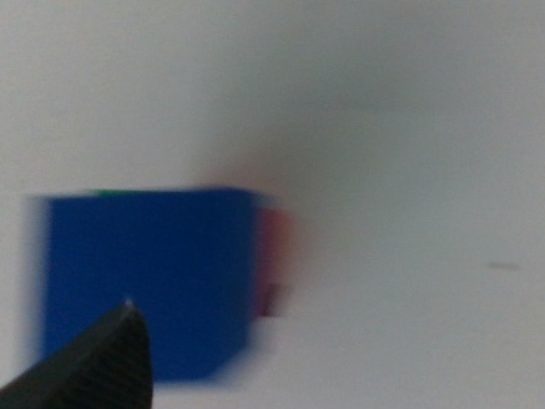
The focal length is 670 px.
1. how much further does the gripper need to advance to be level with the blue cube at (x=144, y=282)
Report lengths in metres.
0.059 m along the approach axis.
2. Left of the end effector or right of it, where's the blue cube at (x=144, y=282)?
Left, as far as I can tell.
